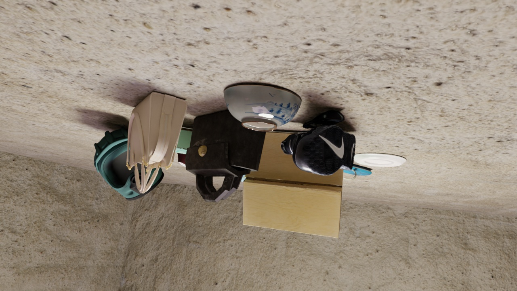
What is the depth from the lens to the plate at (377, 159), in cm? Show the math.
Opposite edges: (354, 159), (406, 161)
Real size parallel to the image plane ≈ 15.7 cm
Size in pixels = √((406 - 354)² + (161 - 159)²) = 52 px
Focal length ≈ 370 px
Distance from the camera = focal length · real size / size in pixels = 370 · 15.7 / 52 = 111.7 cm
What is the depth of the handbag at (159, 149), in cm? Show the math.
Opposite edges: (166, 94), (140, 193)
Real size parallel to the image plane ≈ 22.3 cm
Size in pixels = √((166 - 140)² + (193 - 94)²) = 102 px
Distance from the camera = focal length · real size / size in pixels = 370 · 22.3 / 102 = 80.9 cm
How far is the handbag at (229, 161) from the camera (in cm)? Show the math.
Opposite edges: (225, 109), (225, 199)
Real size parallel to the image plane ≈ 19.9 cm
Size in pixels = 199 - 109 = 90 px
Distance from the camera = focal length · real size / size in pixels = 370 · 19.9 / 90 = 81.8 cm
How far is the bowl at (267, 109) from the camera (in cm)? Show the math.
Opposite edges: (224, 98), (301, 103)
Real size parallel to the image plane ≈ 14.3 cm
Size in pixels = √((301 - 224)² + (103 - 98)²) = 77 px
Distance from the camera = focal length · real size / size in pixels = 370 · 14.3 / 77 = 68.7 cm
